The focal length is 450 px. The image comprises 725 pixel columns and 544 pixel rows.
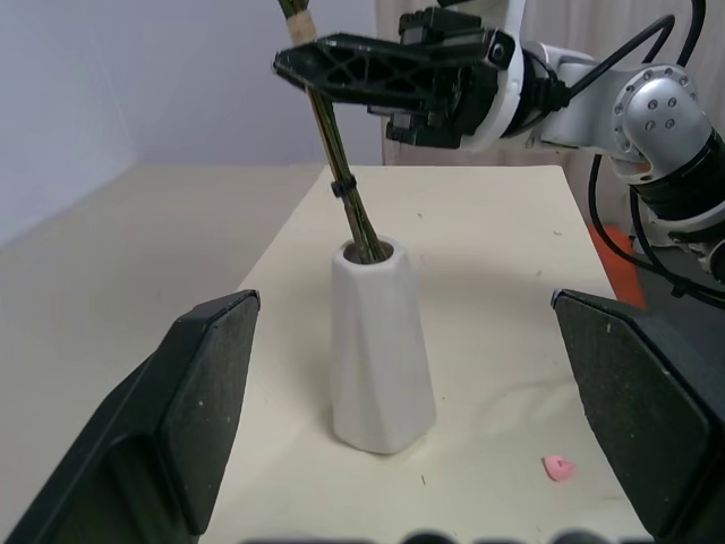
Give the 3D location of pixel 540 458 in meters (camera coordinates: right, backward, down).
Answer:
(0.116, -0.289, 0.120)

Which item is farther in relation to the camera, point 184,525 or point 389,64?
point 389,64

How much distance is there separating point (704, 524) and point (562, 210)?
21.98 inches

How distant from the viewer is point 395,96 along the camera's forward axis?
0.662 ft

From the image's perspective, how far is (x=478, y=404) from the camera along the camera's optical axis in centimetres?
32.7

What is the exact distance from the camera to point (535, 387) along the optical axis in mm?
337

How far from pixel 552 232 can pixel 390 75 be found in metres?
0.389

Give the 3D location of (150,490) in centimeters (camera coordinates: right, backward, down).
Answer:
(-2.9, -6.1, 3.0)

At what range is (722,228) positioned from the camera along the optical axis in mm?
278

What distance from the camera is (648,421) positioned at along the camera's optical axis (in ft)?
0.230

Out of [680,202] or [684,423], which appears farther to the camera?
[680,202]

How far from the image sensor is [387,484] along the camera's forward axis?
28.2 centimetres

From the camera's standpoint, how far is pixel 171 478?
2.45 inches

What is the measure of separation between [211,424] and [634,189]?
31.5 cm

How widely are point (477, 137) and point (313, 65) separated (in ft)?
0.311

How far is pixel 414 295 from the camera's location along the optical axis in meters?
0.273

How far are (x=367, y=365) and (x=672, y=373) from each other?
0.209 m

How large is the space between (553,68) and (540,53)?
0.012 meters

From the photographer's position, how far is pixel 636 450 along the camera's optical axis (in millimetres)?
73

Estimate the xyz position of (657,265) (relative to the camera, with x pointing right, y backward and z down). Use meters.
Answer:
(0.236, -0.353, -0.007)

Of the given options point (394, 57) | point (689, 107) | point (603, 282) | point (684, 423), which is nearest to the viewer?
point (684, 423)

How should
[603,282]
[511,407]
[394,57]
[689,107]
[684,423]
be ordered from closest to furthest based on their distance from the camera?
[684,423] → [394,57] → [689,107] → [511,407] → [603,282]

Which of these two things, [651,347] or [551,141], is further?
[551,141]
